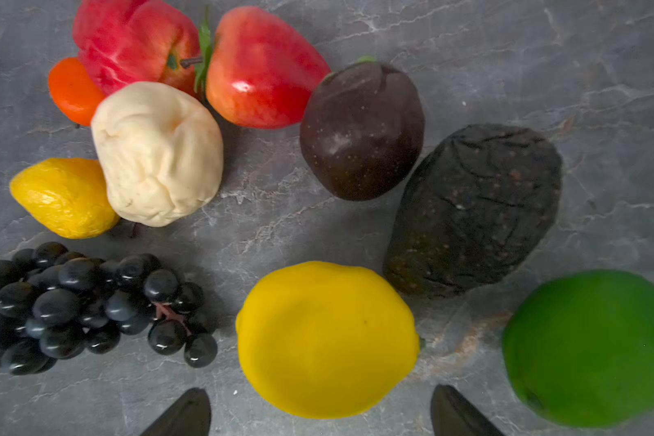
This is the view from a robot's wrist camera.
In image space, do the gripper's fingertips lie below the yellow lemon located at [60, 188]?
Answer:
Yes.
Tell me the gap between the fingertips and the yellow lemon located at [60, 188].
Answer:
Roughly 7.6 inches.
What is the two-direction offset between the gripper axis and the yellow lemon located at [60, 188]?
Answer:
Left: 6.3 inches; up: 1.7 inches.
